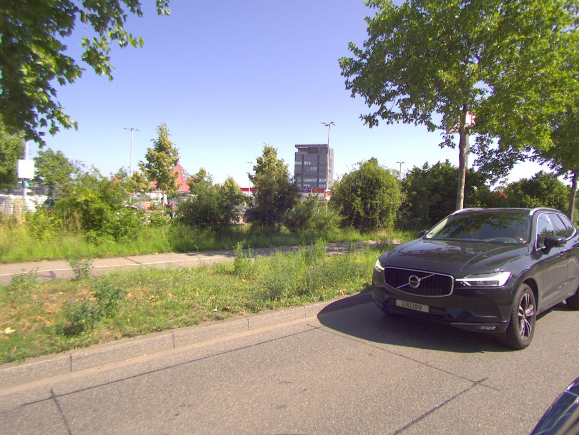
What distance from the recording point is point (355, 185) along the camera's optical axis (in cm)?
2090

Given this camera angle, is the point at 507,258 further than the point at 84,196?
No

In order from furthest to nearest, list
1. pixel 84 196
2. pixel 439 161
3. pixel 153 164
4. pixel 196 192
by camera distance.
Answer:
pixel 439 161, pixel 153 164, pixel 196 192, pixel 84 196

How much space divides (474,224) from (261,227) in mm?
11196

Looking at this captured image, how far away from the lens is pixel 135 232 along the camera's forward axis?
1259 centimetres

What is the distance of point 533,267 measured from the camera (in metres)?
4.27

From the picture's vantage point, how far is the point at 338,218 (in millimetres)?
18804

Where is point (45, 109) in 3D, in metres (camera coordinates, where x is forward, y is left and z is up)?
(5.78, 3.97, 1.68)

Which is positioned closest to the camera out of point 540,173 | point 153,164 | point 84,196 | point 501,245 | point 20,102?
point 501,245

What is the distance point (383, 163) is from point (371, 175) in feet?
3.01

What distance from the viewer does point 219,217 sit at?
14.8 meters

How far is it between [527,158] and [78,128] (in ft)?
87.0

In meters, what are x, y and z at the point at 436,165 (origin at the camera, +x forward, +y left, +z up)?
(27.15, -11.13, 3.77)

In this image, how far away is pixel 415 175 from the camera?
80.3 ft

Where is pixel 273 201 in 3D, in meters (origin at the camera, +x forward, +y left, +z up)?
(17.49, 0.79, 0.74)

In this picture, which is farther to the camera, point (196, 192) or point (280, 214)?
point (280, 214)

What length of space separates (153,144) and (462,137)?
658 inches

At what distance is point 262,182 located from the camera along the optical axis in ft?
56.8

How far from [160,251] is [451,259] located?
9873mm

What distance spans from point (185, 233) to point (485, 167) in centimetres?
2092

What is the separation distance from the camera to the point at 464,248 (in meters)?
4.58

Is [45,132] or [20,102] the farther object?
[45,132]

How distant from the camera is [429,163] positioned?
27649 mm
